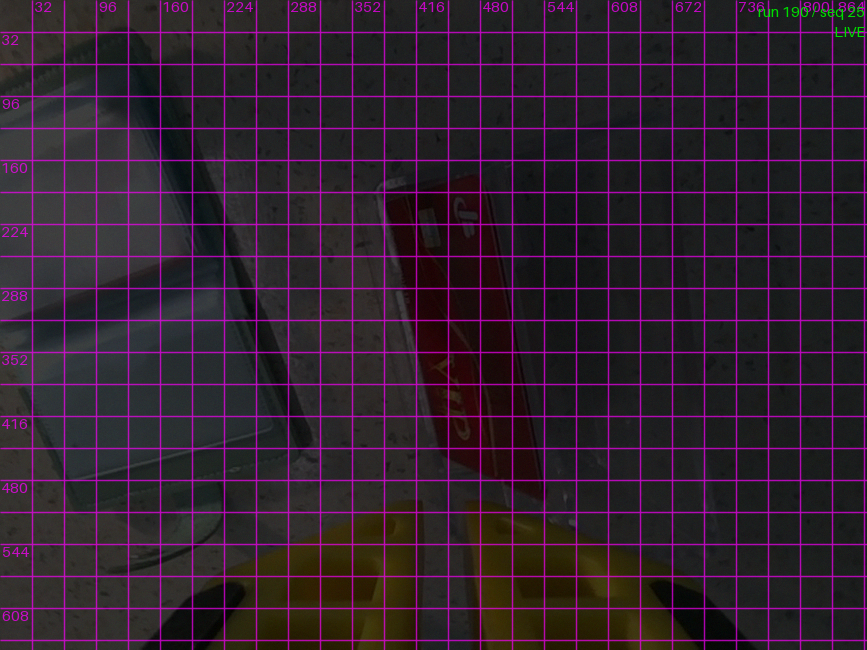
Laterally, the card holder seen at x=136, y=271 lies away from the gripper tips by 4.2 inches left.
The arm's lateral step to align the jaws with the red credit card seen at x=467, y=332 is 0.3 inches right.
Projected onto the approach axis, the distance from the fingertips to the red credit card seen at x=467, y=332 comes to 2.6 inches.
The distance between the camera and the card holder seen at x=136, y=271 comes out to 7.2 inches.
